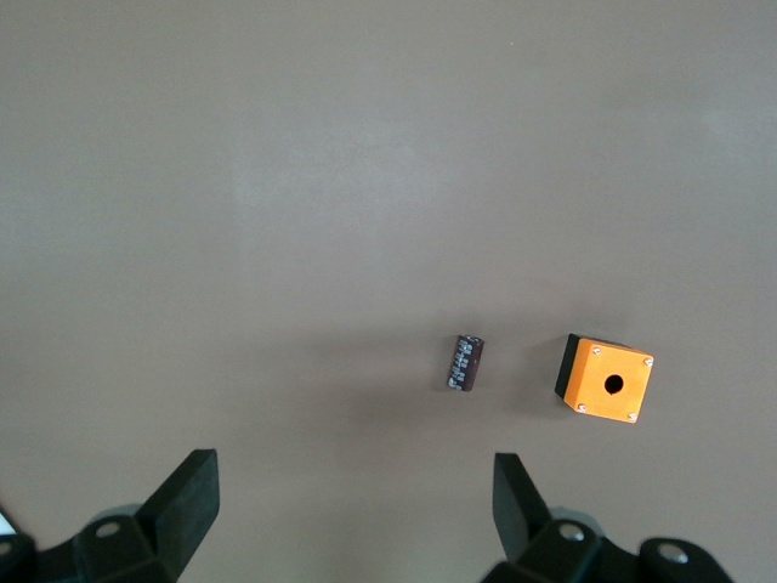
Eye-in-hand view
Lateral offset direction of the orange block relative to the TCP: left or right? Answer: right
